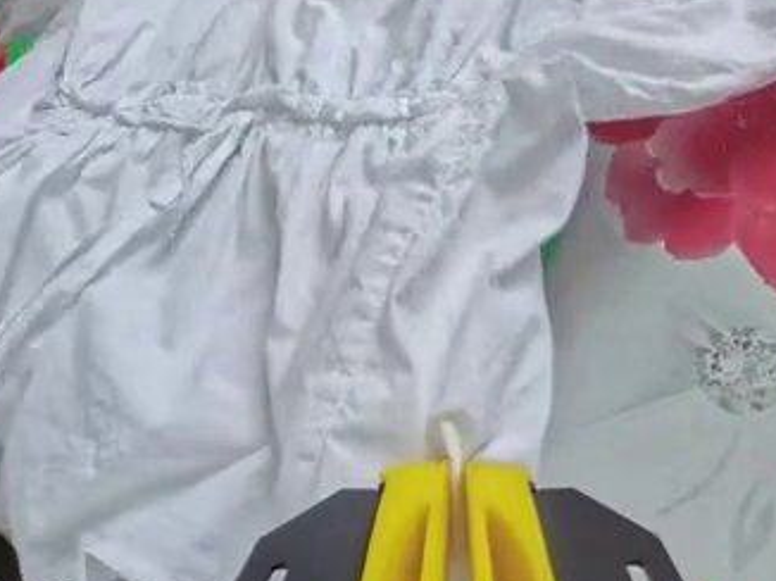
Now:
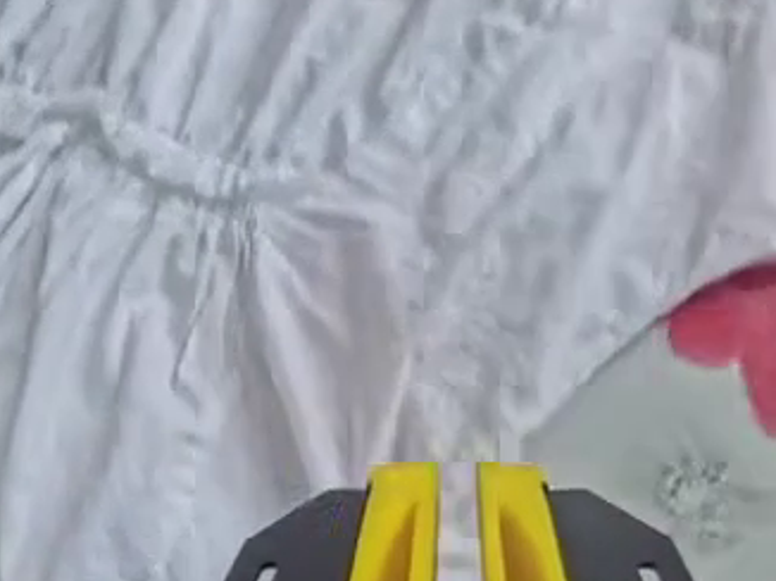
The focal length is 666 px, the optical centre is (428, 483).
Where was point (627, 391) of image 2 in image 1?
[650, 297]
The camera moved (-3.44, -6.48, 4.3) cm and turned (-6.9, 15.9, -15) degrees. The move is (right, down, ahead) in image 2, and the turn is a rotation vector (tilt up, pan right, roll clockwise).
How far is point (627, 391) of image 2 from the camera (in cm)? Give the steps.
In image 1: (650, 297)
Lens distortion: too large to triangulate
Depth by eye: about 25.5 cm
